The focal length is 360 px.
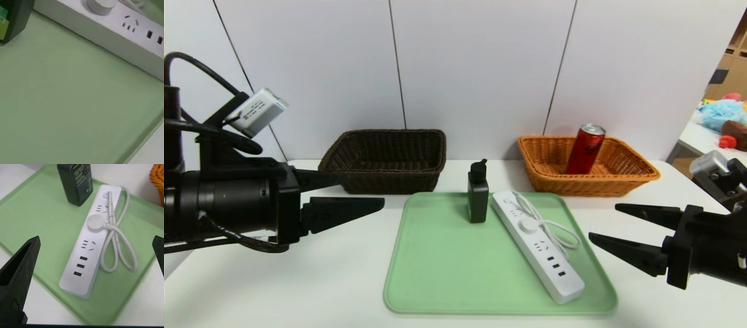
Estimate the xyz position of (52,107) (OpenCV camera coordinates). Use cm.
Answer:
(-3.1, 2.6, 37.5)

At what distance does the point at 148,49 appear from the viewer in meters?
0.426

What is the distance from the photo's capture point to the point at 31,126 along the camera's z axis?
1.159 ft

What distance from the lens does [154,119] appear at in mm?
416

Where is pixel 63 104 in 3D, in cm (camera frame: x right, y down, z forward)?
(-2.0, 2.4, 38.2)

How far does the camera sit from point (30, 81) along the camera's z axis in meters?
0.382

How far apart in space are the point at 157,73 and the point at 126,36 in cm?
6.0

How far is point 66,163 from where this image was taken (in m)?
0.346

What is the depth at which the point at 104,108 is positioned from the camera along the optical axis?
1.304 ft

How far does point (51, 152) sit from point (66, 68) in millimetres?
105

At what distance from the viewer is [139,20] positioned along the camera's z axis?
0.446 meters

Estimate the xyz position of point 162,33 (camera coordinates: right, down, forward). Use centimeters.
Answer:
(9.0, -5.5, 44.8)

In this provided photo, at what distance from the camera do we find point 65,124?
0.369m

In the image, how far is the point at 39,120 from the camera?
1.182ft

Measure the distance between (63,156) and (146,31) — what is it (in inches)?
7.12
